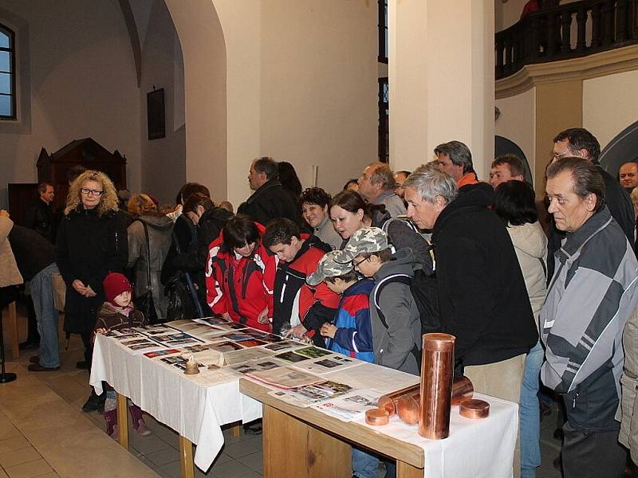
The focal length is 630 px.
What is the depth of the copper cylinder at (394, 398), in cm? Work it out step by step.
Edges: (377, 406), (420, 389)
Actual size ≈ 16.8 cm
Size in pixels = √((420 − 377)² + (406 − 389)²) = 46 px
Depth = focal length × actual size ÷ size in pixels = 630 × 16.8 ÷ 46 = 230.1 cm
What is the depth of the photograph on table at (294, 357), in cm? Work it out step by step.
Edges: (275, 355), (309, 359)
Actual size ≈ 17.6 cm
Size in pixels = √((309 − 275)² + (359 − 355)²) = 34 px
Depth = focal length × actual size ÷ size in pixels = 630 × 17.6 ÷ 34 = 326.1 cm
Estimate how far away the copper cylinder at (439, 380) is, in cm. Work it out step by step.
Edges: (439, 333), (433, 439)
Actual size ≈ 35.1 cm
Size in pixels = √((439 − 433)² + (439 − 333)²) = 106 px
Depth = focal length × actual size ÷ size in pixels = 630 × 35.1 ÷ 106 = 208.6 cm
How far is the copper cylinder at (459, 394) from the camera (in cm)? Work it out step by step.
Edges: (396, 414), (468, 379)
Actual size ≈ 28.3 cm
Size in pixels = √((468 − 396)² + (414 − 379)²) = 80 px
Depth = focal length × actual size ÷ size in pixels = 630 × 28.3 ÷ 80 = 222.9 cm
